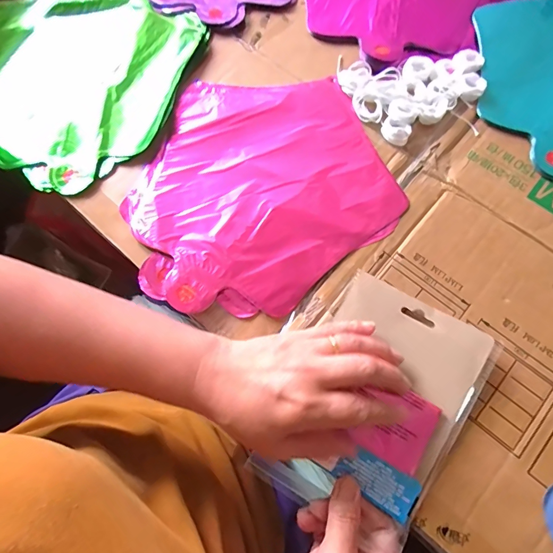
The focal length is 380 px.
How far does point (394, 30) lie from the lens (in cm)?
42.3

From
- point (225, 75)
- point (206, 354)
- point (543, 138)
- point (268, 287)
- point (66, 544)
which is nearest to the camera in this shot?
point (66, 544)

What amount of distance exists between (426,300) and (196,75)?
0.323m

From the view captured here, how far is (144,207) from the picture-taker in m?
0.352

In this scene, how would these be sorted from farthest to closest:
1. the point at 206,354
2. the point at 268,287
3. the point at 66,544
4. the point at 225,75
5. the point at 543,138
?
the point at 225,75 → the point at 543,138 → the point at 268,287 → the point at 206,354 → the point at 66,544

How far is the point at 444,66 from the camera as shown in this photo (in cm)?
39.6

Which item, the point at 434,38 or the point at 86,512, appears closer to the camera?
the point at 86,512

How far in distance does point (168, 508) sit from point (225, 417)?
73 mm

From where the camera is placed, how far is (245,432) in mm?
252

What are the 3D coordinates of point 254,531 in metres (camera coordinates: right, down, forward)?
(-0.019, 0.216, 0.325)

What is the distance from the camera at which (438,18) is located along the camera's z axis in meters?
0.433

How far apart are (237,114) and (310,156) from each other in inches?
3.48

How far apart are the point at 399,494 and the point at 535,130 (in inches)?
13.80

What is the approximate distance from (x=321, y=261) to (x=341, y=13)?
0.301m

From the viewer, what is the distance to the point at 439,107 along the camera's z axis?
0.378 m

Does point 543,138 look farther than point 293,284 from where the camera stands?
Yes

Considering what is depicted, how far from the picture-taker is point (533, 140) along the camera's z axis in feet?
1.196

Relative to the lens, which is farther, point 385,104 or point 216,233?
point 385,104

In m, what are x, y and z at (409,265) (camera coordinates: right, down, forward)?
(0.115, -0.010, 0.332)

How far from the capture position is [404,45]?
0.415 metres

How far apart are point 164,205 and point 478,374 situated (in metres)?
0.296

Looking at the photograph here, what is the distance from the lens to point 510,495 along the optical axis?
0.276m

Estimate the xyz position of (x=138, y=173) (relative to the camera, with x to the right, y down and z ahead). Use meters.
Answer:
(-0.131, -0.098, 0.365)
